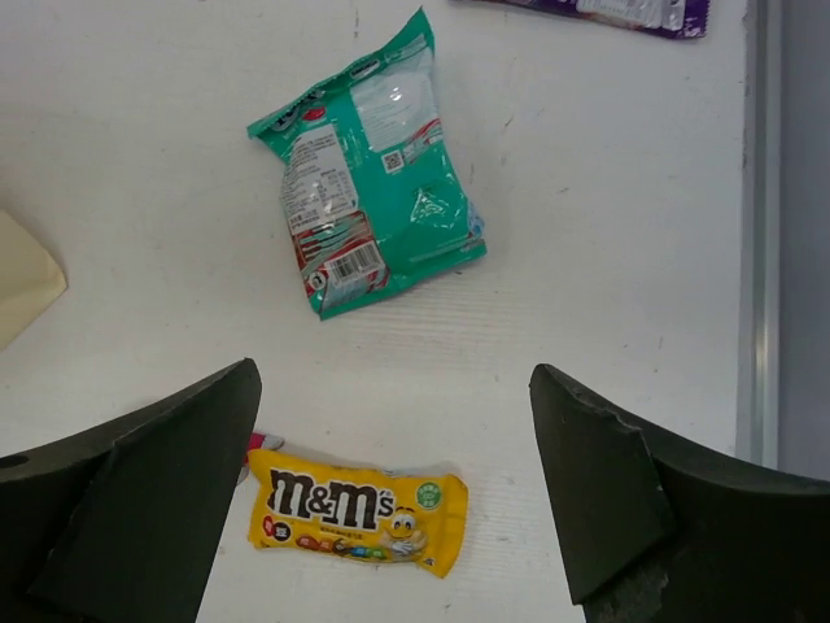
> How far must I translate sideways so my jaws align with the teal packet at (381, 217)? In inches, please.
Looks like 0.6 in to the left.
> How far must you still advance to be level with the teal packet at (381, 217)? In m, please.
About 0.166 m.
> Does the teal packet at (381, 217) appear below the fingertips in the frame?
No.
